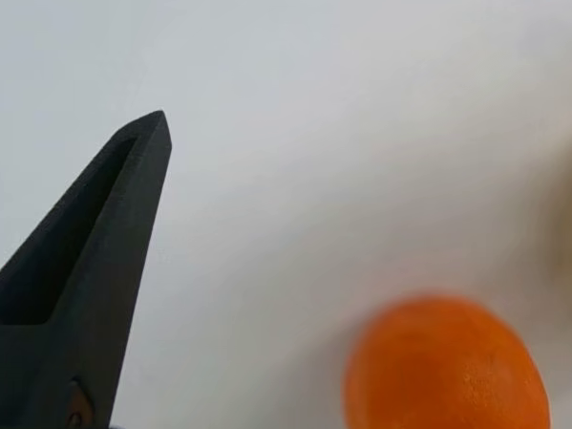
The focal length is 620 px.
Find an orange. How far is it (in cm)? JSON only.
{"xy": [448, 419], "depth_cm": 19.4}
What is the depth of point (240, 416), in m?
0.26
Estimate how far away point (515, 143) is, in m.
0.27
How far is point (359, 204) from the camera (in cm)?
26.6
